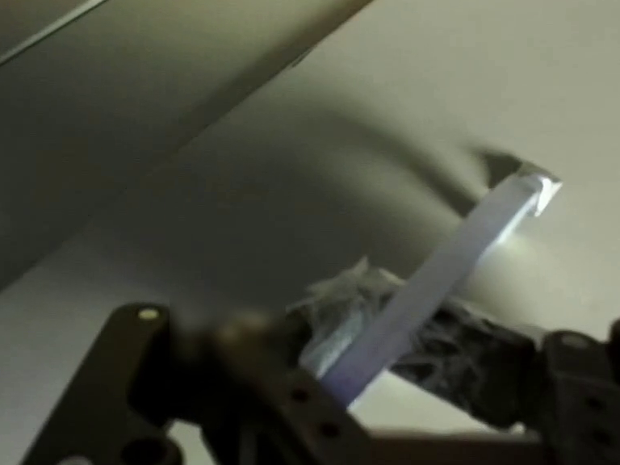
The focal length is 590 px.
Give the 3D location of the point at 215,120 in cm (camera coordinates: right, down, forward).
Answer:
(-3.6, -4.2, 22.2)

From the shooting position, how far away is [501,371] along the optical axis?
143 millimetres

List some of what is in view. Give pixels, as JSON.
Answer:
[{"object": "handle", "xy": [449, 267]}]

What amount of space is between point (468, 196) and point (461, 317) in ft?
0.272

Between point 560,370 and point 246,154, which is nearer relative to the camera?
point 560,370

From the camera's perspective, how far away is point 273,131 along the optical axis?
0.723 ft

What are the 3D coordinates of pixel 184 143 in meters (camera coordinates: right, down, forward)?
(-0.046, -0.033, 0.216)

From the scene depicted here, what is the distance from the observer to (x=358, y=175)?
21.6 cm

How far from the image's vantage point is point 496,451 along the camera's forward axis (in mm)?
96

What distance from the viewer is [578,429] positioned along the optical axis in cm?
9.3

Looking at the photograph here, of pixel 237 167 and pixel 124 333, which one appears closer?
pixel 124 333

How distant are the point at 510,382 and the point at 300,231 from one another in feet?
0.278

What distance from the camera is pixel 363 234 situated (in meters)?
0.204

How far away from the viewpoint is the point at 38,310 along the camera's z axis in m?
0.175

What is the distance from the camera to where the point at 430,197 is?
21.5 centimetres

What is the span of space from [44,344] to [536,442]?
0.446 feet

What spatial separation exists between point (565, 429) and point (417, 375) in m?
0.050
